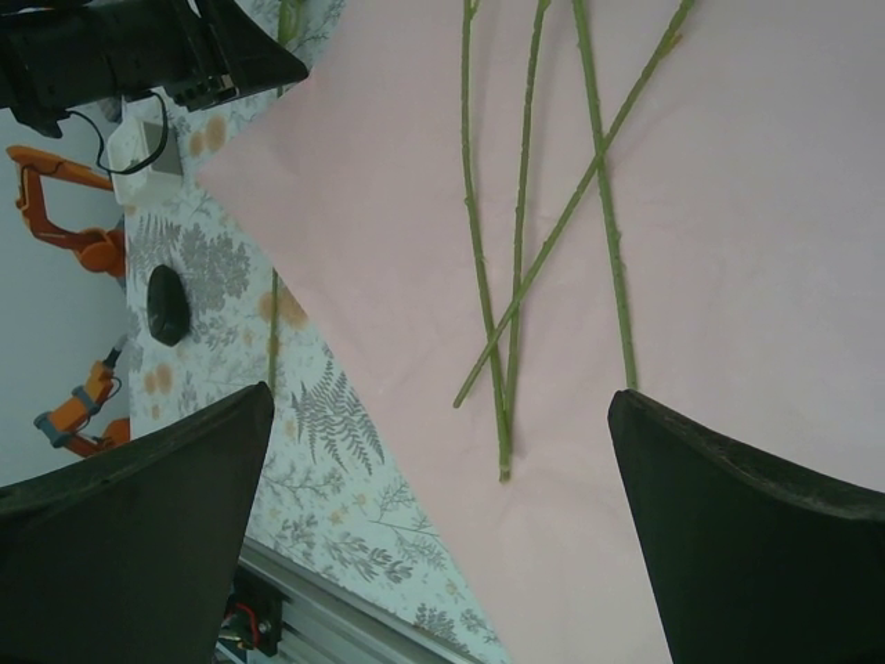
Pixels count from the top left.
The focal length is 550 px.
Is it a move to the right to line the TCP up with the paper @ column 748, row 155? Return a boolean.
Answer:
True
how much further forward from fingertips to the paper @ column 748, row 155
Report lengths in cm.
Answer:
The forward distance from the fingertips along the tool axis to the paper @ column 748, row 155 is 16.5 centimeters.
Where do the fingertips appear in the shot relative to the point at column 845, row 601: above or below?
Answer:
The fingertips appear above the point at column 845, row 601 in the shot.
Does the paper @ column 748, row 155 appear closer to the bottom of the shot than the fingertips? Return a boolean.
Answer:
False.
